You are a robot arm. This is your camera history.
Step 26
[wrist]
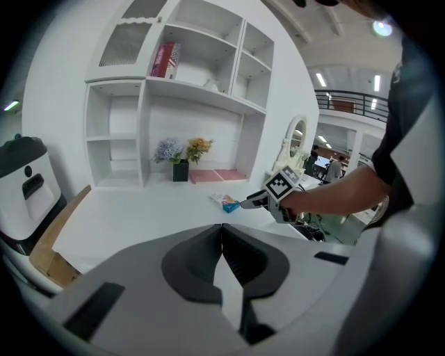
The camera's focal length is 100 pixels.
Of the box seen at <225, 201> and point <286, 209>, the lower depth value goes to point <286, 209>.
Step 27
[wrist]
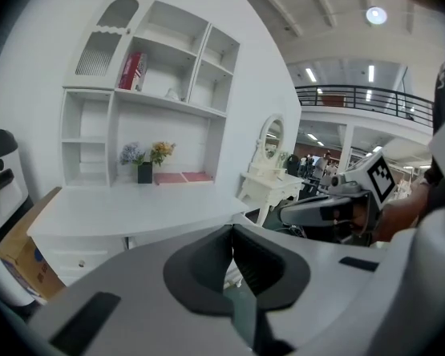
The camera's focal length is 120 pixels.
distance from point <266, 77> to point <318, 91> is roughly 3512 mm
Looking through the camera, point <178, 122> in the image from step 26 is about 618 mm away.
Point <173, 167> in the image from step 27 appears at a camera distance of 950 mm.
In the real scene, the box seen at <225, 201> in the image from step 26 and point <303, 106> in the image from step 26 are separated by 1787 mm, point to point.
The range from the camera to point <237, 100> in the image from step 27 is 1052 mm.
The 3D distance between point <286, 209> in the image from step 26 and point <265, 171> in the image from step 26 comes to 1047 mm.
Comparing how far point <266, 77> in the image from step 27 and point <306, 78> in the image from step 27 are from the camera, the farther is point <306, 78> in the image from step 27.
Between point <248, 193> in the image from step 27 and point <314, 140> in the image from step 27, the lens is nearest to point <248, 193> in the image from step 27.
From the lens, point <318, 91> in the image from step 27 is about 2713 mm away.
